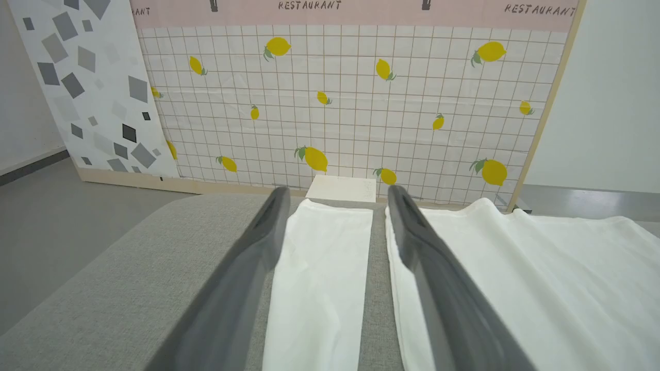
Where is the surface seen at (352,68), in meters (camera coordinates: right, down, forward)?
(0.075, -0.320, 0.751)

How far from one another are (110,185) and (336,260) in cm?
138.0

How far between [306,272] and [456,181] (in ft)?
2.499

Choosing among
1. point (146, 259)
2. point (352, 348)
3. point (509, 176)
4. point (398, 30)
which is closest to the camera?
point (352, 348)

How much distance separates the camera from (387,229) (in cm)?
32.2

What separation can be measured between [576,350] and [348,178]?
75.8 centimetres

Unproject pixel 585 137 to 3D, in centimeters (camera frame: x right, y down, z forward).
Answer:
(95.9, -14.4, 89.8)

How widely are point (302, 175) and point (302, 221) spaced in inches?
24.42

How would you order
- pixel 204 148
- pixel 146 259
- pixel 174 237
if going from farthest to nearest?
pixel 204 148 > pixel 174 237 > pixel 146 259

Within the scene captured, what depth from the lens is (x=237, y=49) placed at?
776mm

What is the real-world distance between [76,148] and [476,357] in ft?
5.031

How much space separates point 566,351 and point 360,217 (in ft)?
0.757

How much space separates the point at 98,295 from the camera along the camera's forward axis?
0.777 ft

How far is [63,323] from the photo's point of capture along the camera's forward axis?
0.686 ft

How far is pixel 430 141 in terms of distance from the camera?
81.3 cm

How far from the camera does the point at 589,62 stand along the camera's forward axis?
78.9 cm

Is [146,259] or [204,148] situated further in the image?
[204,148]

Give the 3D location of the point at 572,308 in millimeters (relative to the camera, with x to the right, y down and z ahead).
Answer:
(215, 116, 209)

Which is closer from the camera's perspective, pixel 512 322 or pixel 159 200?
pixel 512 322

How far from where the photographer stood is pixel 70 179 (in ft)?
4.058

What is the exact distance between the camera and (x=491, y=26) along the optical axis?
64.7 centimetres

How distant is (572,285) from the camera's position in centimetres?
23.2
